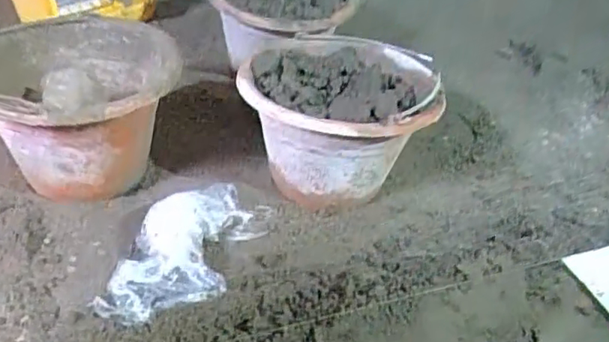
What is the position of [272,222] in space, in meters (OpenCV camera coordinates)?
(-0.041, 0.066, 0.767)

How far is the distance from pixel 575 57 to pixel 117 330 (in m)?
0.928

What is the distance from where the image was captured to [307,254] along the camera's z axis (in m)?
0.730

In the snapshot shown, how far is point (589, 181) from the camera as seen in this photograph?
89.0 cm

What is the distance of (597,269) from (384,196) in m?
0.276

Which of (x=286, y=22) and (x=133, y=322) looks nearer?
(x=133, y=322)

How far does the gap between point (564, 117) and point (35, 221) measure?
2.749 ft

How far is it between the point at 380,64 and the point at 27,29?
1.547 feet

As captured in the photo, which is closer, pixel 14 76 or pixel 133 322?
pixel 133 322

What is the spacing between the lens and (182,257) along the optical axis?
67.9cm

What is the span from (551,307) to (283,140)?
360mm

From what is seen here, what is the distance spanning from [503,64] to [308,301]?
0.771 meters

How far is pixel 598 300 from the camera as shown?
26.68 inches

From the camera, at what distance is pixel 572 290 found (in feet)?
2.255

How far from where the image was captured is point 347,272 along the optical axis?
706 millimetres

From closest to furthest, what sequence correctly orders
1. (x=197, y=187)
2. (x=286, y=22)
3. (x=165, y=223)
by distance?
(x=165, y=223), (x=197, y=187), (x=286, y=22)

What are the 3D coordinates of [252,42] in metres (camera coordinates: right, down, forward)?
(-0.083, -0.205, 0.959)

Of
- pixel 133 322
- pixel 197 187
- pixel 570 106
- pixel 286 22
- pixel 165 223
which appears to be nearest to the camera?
pixel 133 322

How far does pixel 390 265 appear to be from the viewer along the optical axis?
723 mm

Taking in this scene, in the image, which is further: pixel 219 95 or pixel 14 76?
pixel 219 95

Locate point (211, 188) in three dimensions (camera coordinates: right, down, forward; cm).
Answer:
(-12.2, 2.3, 78.3)

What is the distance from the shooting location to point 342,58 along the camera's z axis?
2.664 ft

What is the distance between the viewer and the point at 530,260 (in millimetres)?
734
